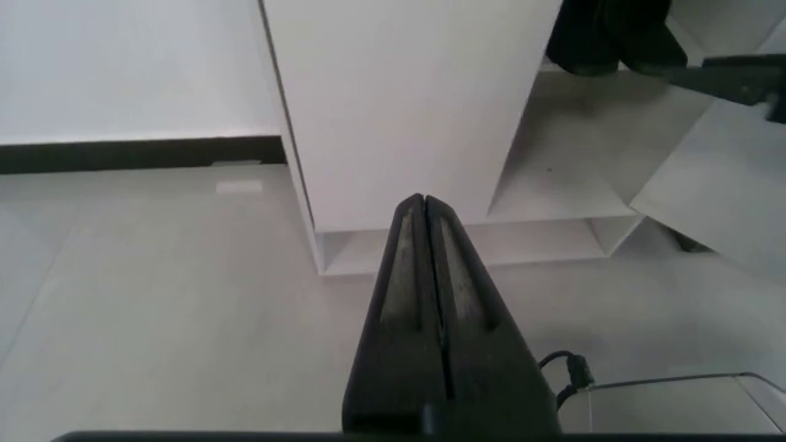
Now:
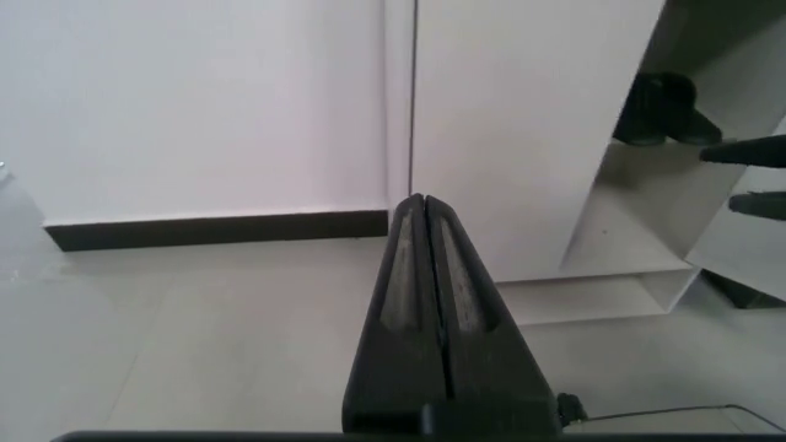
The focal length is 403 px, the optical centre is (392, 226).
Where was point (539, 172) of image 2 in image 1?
[457, 113]
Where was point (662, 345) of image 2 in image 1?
[600, 289]
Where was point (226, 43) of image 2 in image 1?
out of view
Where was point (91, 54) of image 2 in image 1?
out of view
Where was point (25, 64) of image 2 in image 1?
out of view
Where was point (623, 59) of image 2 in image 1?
out of view
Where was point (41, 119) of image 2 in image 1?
out of view
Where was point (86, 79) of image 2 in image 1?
out of view
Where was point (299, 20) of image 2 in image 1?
out of view
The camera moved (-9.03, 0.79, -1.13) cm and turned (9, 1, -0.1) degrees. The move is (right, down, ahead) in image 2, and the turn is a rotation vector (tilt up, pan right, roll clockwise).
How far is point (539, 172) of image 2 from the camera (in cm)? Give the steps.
In image 1: (457, 113)
Lens distortion: small
With the camera's turn undone = (457, 113) rotated by (-9, -1, 0.1) degrees = (448, 179)
Disparity in x = 448 - 539 = -91 px
Pixels from centre = 448 - 392 = 56 px
Depth = (focal length * move right - pixels from centre * move ahead) / disparity = (403 * (-9.03) - 56 * (-1.13)) / (-91) = (-3639.09 - (-63.28)) / (-91) = -3575.81 / (-91) = 39.3 cm
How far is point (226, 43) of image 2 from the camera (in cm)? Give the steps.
In image 1: out of view, so can't triangulate
Depth by eye: about 46.2 cm
